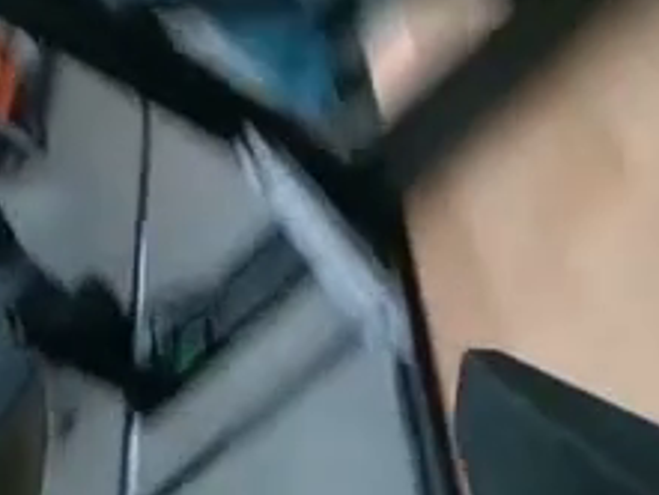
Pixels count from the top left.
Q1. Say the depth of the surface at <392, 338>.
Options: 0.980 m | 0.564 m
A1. 0.564 m

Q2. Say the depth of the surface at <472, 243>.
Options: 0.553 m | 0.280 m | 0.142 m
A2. 0.553 m

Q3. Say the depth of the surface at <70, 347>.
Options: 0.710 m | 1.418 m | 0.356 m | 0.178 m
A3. 0.710 m

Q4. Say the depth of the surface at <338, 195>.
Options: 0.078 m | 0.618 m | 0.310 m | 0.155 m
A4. 0.618 m

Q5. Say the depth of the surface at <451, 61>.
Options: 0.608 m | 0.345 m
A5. 0.608 m

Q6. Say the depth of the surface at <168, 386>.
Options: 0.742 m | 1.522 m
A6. 0.742 m

